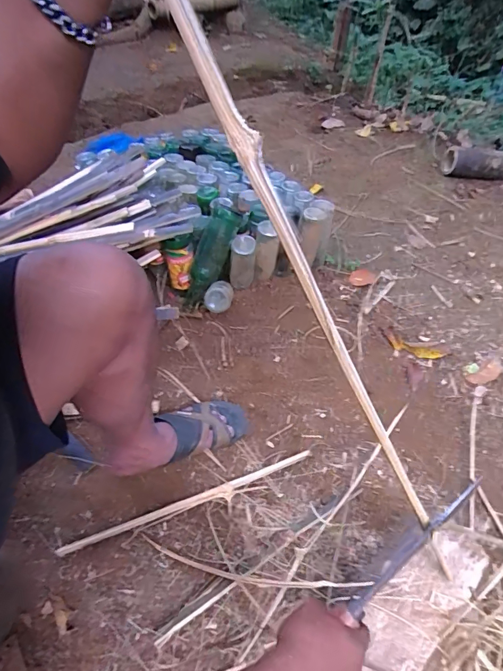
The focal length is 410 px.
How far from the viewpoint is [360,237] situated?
1.332m

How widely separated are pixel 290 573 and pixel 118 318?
0.516m

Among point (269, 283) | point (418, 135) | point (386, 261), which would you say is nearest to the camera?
point (269, 283)

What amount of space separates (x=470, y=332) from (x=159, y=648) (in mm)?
949

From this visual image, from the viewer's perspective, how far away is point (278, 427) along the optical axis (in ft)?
2.833

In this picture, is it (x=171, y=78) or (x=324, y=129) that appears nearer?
(x=324, y=129)

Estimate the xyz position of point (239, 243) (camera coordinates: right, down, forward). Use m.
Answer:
(-0.029, -0.214, 0.963)

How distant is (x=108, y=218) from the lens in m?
0.906

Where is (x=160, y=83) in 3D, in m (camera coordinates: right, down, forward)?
(-0.549, -1.525, 2.503)

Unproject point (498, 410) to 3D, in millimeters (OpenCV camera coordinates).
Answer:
(539, 163, 903)

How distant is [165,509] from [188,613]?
16.8cm

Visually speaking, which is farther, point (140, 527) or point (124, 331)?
point (140, 527)

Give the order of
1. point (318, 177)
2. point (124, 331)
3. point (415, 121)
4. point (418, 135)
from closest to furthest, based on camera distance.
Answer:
point (124, 331) → point (318, 177) → point (418, 135) → point (415, 121)

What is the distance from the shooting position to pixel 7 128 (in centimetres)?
35.6

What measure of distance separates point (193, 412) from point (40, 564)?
14.15 inches

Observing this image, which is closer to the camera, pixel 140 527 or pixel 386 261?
pixel 140 527

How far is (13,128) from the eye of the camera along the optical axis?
0.357 metres

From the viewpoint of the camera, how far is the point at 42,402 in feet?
1.499

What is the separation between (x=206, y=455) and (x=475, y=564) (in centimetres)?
48.2

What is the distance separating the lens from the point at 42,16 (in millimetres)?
301

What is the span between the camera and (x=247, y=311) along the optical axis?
1050 millimetres

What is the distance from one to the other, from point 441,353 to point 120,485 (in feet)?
2.540

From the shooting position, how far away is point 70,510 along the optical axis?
2.480 ft
